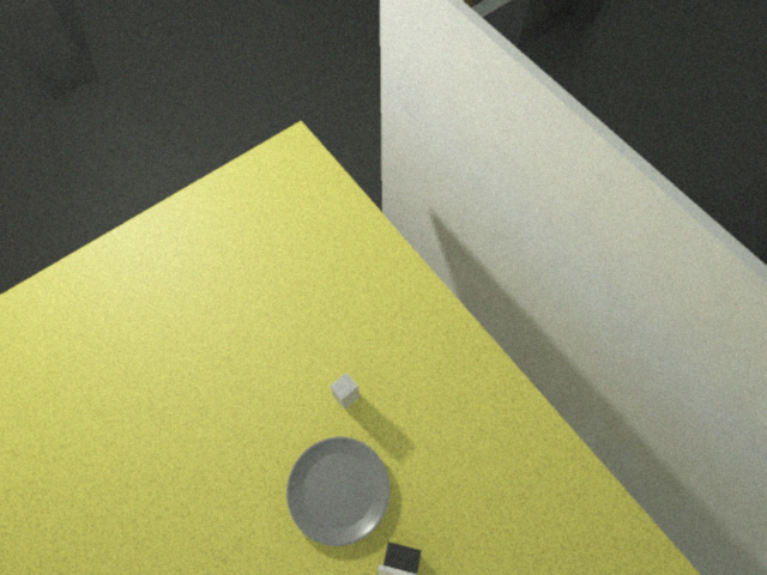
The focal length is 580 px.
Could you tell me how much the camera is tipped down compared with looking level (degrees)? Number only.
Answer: 66
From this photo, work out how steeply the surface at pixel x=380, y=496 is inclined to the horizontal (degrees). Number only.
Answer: 25
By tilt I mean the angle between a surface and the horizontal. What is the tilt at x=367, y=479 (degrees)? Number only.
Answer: 2
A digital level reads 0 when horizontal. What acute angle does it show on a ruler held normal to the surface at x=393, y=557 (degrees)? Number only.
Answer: 90
